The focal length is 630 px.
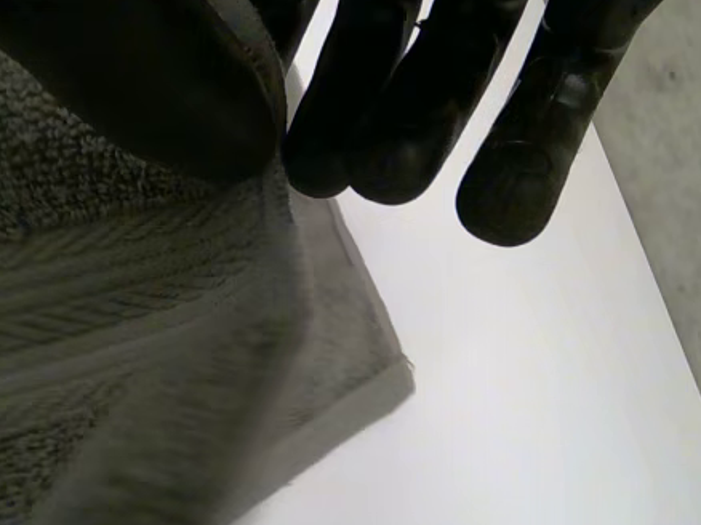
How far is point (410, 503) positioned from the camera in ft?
0.939

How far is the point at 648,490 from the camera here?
467 millimetres

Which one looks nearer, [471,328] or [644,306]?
[471,328]

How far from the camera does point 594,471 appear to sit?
41.4 centimetres

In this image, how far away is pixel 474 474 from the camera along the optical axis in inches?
12.70

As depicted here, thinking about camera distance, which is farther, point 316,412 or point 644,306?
point 644,306

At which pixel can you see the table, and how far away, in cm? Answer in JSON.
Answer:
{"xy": [522, 493], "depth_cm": 34.8}

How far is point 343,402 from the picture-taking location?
27.0 cm

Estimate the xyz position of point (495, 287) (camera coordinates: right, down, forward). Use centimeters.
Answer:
(8.7, 1.5, 39.0)

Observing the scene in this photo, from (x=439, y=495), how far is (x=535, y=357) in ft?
0.440

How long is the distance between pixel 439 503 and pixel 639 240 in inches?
16.57

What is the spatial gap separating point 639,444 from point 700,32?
1.161 ft

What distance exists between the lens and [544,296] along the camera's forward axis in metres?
0.436

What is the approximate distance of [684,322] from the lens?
0.615 metres

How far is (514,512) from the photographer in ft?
1.112

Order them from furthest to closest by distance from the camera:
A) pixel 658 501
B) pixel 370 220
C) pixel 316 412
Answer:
1. pixel 658 501
2. pixel 370 220
3. pixel 316 412

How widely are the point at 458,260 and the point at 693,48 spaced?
14.15 inches

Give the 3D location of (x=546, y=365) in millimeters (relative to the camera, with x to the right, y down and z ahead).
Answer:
(123, 65, 408)
